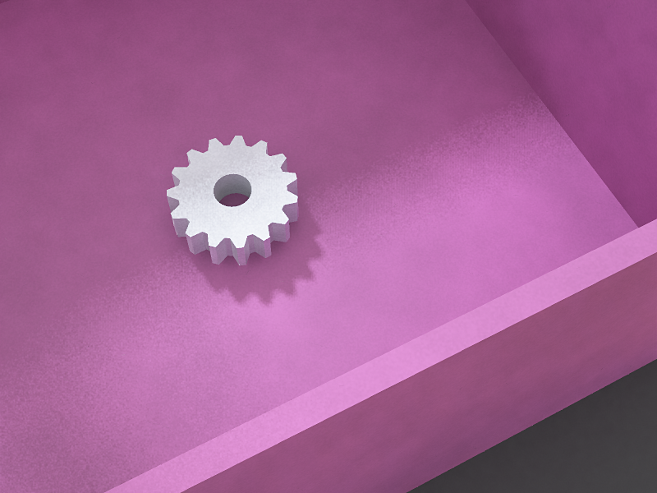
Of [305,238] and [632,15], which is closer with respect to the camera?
[632,15]

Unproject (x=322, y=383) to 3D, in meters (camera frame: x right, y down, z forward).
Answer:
(-0.002, 0.046, 0.331)

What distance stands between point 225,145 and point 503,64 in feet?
0.391

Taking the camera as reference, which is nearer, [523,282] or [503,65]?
[523,282]

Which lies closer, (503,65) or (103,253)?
(103,253)

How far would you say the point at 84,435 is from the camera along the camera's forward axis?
32.2 centimetres

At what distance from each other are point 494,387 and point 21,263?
18.3 cm

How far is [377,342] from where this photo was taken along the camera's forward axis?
0.338m

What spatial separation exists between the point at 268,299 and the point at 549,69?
0.137 metres

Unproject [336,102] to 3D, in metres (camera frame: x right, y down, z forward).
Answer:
(0.003, -0.056, 0.385)

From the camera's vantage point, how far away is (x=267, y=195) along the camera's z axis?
1.146ft

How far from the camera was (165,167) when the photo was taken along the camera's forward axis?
14.58 inches

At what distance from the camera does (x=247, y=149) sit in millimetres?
358

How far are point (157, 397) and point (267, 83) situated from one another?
13.4 cm

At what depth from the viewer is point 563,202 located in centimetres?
36.4

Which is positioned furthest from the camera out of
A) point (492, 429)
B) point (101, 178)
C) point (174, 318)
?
point (101, 178)

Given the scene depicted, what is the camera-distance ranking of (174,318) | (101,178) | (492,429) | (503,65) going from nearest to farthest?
(492,429)
(174,318)
(101,178)
(503,65)

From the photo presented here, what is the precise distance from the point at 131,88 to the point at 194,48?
0.031m

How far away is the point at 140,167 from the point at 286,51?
7.7 cm

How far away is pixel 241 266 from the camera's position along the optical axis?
0.351m

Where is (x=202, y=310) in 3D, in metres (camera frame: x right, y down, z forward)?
(-0.044, 0.022, 0.343)

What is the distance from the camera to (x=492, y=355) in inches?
8.95

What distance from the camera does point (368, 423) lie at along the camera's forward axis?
0.733ft
